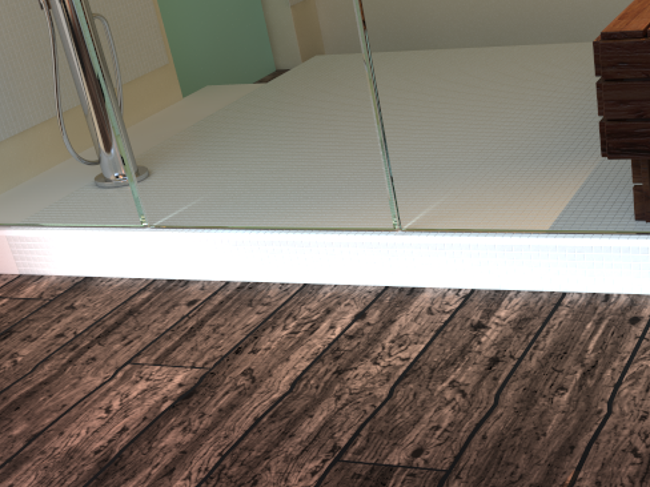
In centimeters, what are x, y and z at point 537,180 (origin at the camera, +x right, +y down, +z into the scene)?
(45, -13, 249)

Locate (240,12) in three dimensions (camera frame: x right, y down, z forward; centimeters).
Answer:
(-18, -49, 263)

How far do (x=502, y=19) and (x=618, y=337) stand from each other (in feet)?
2.21

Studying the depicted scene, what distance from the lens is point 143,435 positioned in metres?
2.25

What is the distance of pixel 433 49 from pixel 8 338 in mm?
1194

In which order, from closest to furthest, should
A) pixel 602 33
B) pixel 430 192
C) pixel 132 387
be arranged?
pixel 602 33, pixel 132 387, pixel 430 192

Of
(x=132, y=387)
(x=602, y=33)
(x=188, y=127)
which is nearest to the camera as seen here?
(x=602, y=33)

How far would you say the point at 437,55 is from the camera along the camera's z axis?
2471mm

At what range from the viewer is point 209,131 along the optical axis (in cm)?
279

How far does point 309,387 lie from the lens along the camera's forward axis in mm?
2320

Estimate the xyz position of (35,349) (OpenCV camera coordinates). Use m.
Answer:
(-0.65, 0.24, 2.73)

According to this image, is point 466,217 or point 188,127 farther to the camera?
point 188,127

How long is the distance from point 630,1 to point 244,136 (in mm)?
938

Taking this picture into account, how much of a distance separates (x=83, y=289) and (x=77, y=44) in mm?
608

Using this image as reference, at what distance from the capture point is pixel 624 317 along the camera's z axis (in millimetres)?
2385

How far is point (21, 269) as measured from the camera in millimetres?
3215

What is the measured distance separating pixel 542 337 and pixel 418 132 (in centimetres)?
53

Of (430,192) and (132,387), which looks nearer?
(132,387)

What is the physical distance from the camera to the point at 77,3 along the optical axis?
2803 mm

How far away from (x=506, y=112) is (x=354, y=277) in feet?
1.84

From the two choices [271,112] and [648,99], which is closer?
[648,99]

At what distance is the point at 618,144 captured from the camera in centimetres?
238

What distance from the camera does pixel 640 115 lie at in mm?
2336
